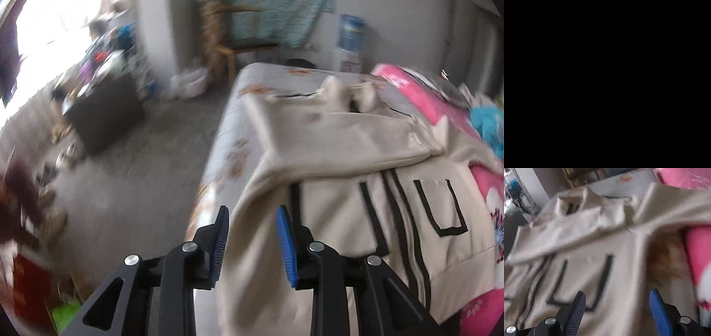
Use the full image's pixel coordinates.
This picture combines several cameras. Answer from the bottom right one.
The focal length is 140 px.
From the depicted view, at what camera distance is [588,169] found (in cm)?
138.5

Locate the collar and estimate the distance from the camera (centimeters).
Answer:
[581,203], 46.7 centimeters

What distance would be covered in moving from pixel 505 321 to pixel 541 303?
5.23 inches

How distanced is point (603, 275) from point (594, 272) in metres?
0.02

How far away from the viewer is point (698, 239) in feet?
0.72

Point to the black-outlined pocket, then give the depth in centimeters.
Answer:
(581, 284), 26.7 centimeters

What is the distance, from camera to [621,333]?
0.522ft

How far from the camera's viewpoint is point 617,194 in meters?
0.50

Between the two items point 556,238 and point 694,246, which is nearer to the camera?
point 694,246

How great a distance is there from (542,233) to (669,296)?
0.43 m

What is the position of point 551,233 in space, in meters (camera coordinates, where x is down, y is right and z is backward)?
(-0.059, -0.176, -0.423)

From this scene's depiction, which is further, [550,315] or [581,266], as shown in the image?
[581,266]

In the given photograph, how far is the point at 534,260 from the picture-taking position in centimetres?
36.7

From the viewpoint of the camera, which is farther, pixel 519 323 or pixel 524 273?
pixel 524 273

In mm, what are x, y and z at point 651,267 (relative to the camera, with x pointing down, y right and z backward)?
(26, 73, -230)

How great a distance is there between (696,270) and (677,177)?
36.2 cm

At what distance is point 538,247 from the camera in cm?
39.2

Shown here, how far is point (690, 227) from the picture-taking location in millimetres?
251

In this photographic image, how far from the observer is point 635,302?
180mm
